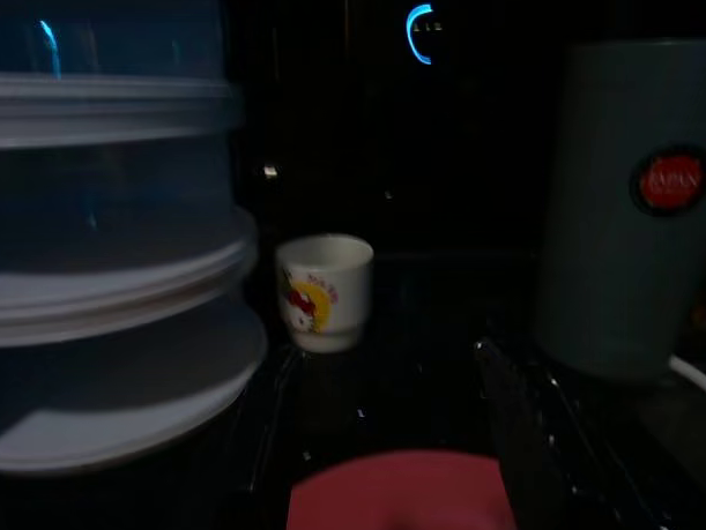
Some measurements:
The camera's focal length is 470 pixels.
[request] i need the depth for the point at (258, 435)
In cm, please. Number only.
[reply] 7.3
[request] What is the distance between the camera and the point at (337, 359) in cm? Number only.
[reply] 39.0
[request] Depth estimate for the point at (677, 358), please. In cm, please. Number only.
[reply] 39.5
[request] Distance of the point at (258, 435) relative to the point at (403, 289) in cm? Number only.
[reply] 41.5
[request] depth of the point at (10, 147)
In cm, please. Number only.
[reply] 22.7
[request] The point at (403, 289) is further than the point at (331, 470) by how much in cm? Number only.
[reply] 23.5
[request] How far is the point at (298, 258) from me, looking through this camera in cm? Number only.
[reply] 40.6
